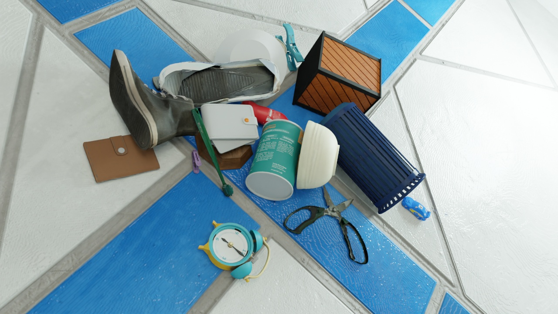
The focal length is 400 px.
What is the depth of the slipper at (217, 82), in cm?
89.3
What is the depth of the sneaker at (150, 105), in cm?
81.0
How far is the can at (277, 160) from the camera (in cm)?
85.3
